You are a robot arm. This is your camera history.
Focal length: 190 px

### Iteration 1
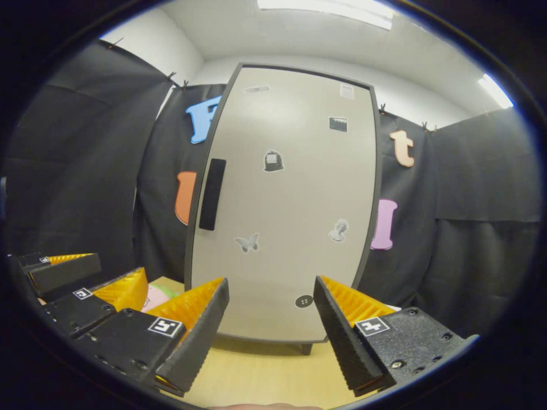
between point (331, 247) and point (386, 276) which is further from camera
Point (386, 276) is further away.
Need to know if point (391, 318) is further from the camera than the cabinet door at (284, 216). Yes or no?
No.
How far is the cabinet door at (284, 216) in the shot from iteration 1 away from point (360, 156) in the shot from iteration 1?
Estimated: 8.3 in.

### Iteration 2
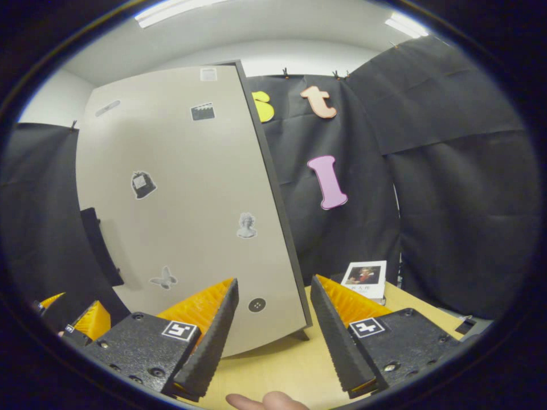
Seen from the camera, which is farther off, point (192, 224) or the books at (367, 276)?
The books at (367, 276) sits farther back.
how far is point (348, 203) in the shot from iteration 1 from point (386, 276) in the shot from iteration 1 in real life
About 33.7 in apart.
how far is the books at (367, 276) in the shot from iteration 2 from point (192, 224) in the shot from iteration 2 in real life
Around 25.7 in, point to point.
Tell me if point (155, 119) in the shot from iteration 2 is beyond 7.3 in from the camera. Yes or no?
Yes.
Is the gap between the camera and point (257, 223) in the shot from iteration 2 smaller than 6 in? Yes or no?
No.
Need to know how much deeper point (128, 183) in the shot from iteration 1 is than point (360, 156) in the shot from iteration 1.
About 16.2 in further away.
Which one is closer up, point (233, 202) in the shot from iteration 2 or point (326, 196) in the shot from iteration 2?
It looks like point (233, 202) in the shot from iteration 2 is nearer.
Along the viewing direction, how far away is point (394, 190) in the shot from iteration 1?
Roughly 34.0 in.
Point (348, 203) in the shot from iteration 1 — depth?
Point (348, 203) in the shot from iteration 1 sits about 13.4 in away.
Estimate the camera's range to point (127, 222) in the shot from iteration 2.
Its depth is about 9.3 in.
